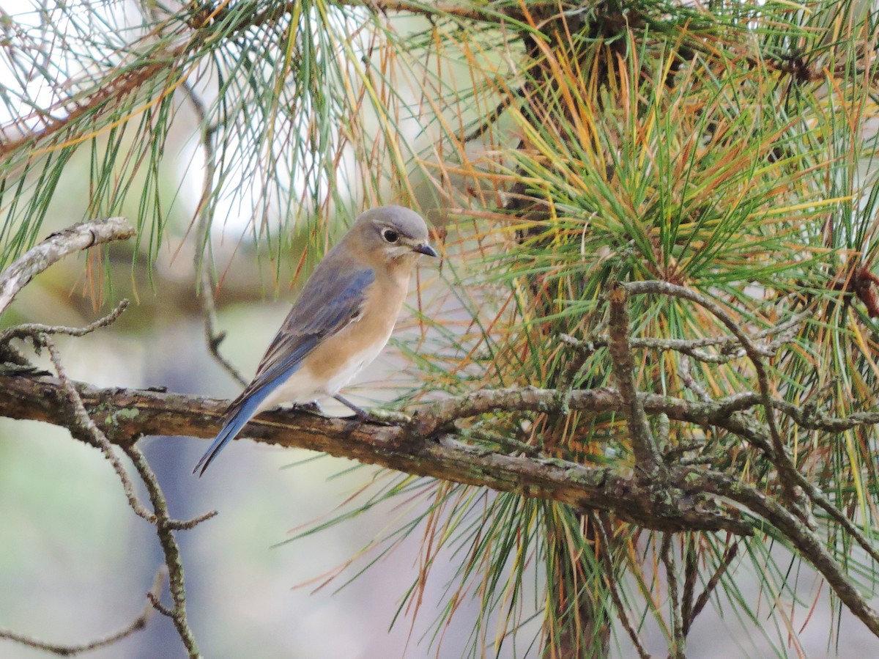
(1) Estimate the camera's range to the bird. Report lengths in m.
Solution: Depth: 0.618 m.
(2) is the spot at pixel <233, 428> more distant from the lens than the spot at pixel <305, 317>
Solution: No
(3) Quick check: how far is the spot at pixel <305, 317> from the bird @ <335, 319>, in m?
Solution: Around 0.015 m.
